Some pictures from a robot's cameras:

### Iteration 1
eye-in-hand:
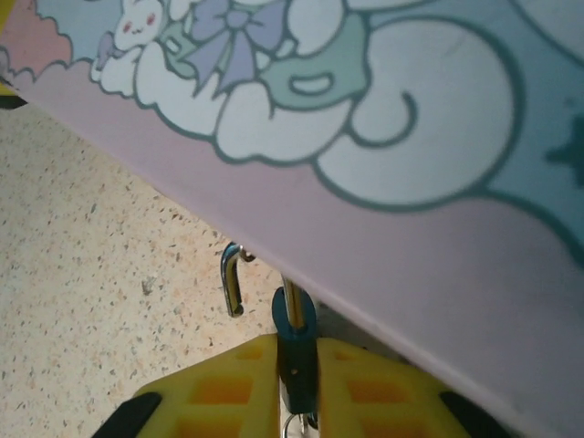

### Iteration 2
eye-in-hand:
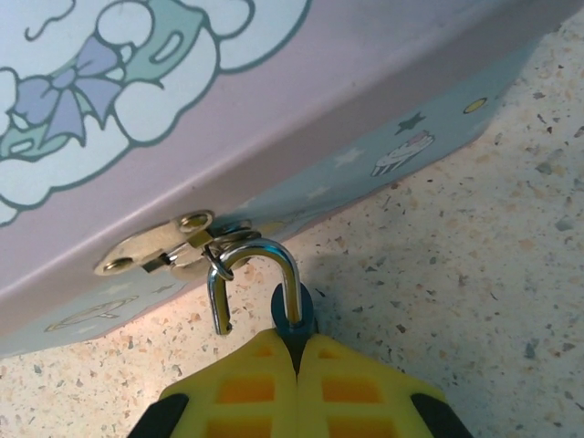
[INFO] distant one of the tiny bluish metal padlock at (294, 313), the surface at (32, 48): The tiny bluish metal padlock at (294, 313).
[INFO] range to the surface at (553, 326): 10 centimeters.
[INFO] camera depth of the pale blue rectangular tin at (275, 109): 5 centimeters.
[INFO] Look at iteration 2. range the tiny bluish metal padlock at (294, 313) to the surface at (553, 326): 7 centimeters.
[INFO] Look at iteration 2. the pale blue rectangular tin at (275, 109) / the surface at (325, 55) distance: 1 centimeter.
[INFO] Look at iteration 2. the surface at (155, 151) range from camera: 5 centimeters.
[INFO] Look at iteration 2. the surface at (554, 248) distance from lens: 10 centimeters.
